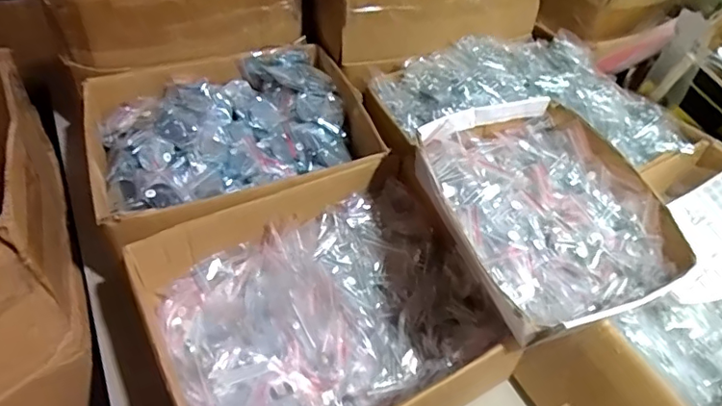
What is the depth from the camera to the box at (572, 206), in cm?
51.0
